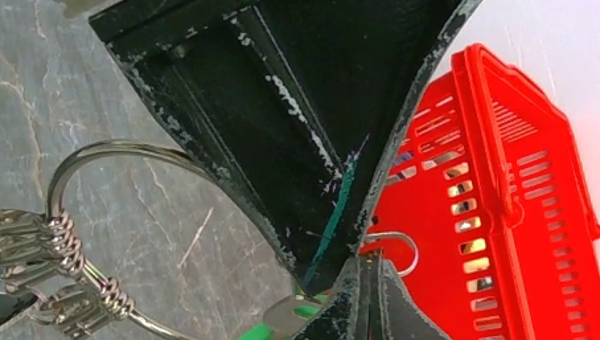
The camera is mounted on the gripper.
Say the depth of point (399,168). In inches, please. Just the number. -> 19.9
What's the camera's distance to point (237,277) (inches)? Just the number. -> 20.4
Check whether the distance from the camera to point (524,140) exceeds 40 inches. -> nope
